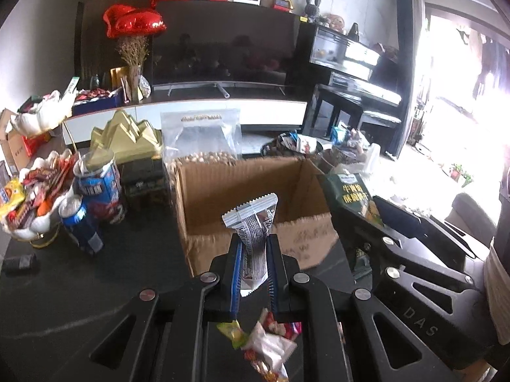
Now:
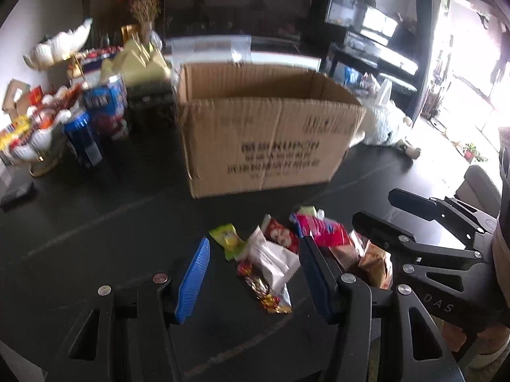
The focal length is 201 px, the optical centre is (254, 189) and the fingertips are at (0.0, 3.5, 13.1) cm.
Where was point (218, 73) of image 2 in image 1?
[211, 173]
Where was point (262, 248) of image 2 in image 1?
[263, 341]
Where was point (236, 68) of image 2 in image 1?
[228, 167]
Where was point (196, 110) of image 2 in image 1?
[200, 244]
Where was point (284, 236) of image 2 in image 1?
[280, 327]
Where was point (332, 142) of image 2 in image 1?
[321, 241]
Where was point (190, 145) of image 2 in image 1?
[196, 268]
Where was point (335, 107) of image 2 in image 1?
[323, 218]
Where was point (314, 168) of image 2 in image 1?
[306, 260]
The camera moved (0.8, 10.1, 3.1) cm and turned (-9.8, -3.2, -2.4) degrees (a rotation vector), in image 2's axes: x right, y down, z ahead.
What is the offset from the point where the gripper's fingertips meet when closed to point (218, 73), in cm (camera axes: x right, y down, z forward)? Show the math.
Match in image 1: (211, 173)
Lens distortion: too large to triangulate
Estimated depth ≈ 27.5 cm
Right of the camera ≈ -5.6 cm
Down from the camera ≈ -18.1 cm
From the fingertips = (right, down, depth) - fingertips = (-5.6, -18.1, 27.5) - (0.0, 3.5, 13.1) = (-5.6, -21.6, 14.4) cm
If I closed now, would that point be between the fingertips? no
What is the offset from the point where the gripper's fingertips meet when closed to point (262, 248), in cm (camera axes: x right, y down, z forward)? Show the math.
Match in image 1: (263, 341)
Lens distortion: too large to triangulate
Estimated depth ≈ 21.6 cm
Right of the camera ≈ 0.9 cm
Down from the camera ≈ 6.6 cm
From the fingertips = (right, down, depth) - fingertips = (0.9, 6.6, 21.6) - (0.0, 3.5, 13.1) = (0.9, 3.1, 8.5) cm
If I closed now, would that point be between the fingertips? no
